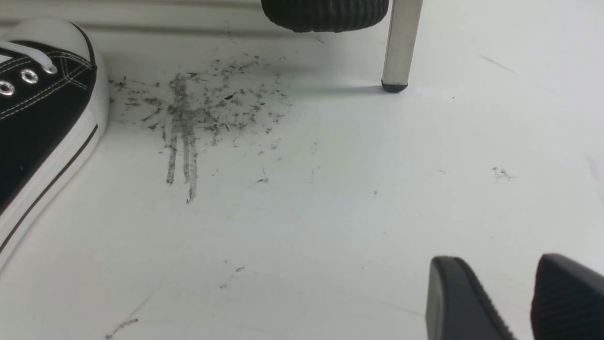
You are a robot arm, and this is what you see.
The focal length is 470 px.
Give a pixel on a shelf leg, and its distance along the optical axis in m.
x=400, y=33, 0.363 m
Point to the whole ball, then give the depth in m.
no whole ball in this image
